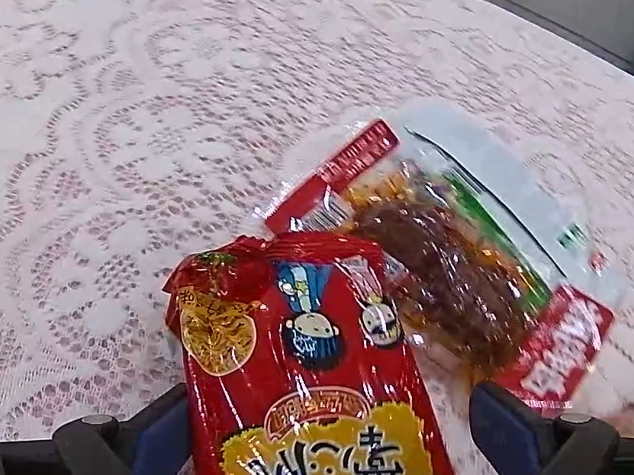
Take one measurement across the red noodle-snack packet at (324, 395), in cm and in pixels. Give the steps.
Physical size: about 5.5 cm
Endpoints: (190, 418), (422, 380)
Size in pixels = sqrt((422 - 190)^2 + (418 - 380)^2) = 235 px
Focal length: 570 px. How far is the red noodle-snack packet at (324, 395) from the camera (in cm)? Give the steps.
Depth = focal length * physical size / size in pixels = 570 * 5.5 / 235 = 13.3 cm
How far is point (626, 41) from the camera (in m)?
1.482
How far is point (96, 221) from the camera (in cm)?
19.8
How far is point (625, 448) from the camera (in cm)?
8.7
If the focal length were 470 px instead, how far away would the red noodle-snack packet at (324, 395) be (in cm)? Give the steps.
Depth = focal length * physical size / size in pixels = 470 * 5.5 / 235 = 11.0 cm
